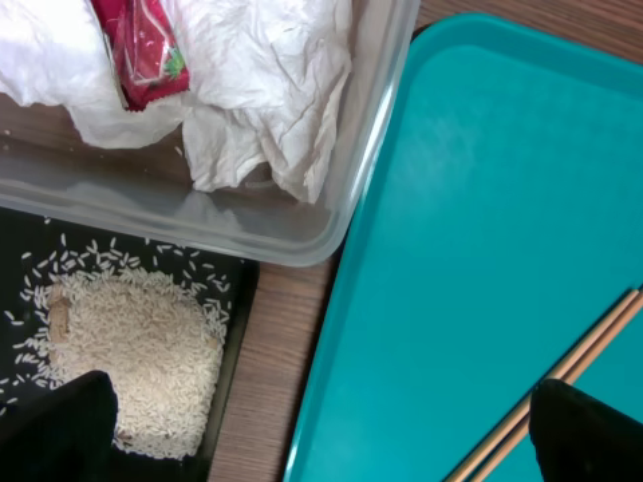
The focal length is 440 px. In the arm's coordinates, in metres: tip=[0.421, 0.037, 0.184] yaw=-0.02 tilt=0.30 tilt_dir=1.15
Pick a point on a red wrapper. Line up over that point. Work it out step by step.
Red wrapper: at (153, 75)
Where the gripper would land: (288, 243)
Offset right in the image ≈ -0.070 m
Offset up in the image ≈ 0.094 m
Image right, in the arm's axes = (cos(yaw), sin(yaw)) = (cos(-0.02), sin(-0.02)) = (1.000, -0.020)
Image up, in the arm's axes = (-sin(yaw), cos(yaw)) = (0.020, 1.000)
Move = offset right × image right + offset up × image up = -0.070 × (1.000, -0.020) + 0.094 × (0.020, 1.000) = (-0.068, 0.095) m
Target = tip + move = (0.421, 0.037) + (-0.068, 0.095) = (0.353, 0.132) m
Distance to move = √((-0.068)² + 0.095²) = 0.117 m
Lined up before the move (within 0.02 m)? 0.117 ≥ 0.02, so no
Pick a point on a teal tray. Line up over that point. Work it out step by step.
Teal tray: at (563, 169)
Where the gripper would land: (288, 243)
Offset right in the image ≈ 0.182 m
Offset up in the image ≈ 0.049 m
Image right, in the arm's axes = (cos(yaw), sin(yaw)) = (cos(-0.02), sin(-0.02)) = (1.000, -0.020)
Image up, in the arm's axes = (-sin(yaw), cos(yaw)) = (0.020, 1.000)
Move = offset right × image right + offset up × image up = 0.182 × (1.000, -0.020) + 0.049 × (0.020, 1.000) = (0.183, 0.045) m
Target = tip + move = (0.421, 0.037) + (0.183, 0.045) = (0.604, 0.082) m
Distance to move = √(0.183² + 0.045²) = 0.188 m
Lined up before the move (within 0.02 m)? 0.188 ≥ 0.02, so no
